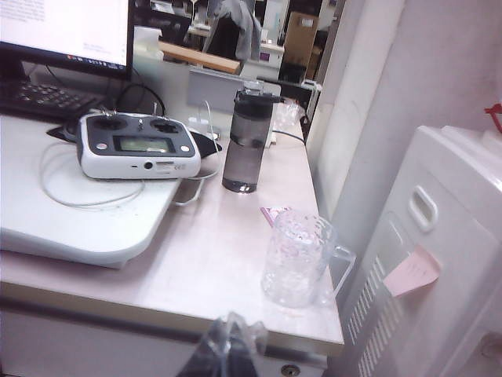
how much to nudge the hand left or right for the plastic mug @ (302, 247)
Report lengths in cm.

5.8 cm right to line up with the plastic mug @ (302, 247).

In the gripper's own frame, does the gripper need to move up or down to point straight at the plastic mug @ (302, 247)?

In the gripper's own frame, the vertical direction toward the plastic mug @ (302, 247) is down.

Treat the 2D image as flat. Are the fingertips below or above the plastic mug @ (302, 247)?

In the 2D image, the fingertips are below the plastic mug @ (302, 247).

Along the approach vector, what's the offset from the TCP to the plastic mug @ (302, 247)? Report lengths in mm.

Looks like 263 mm.

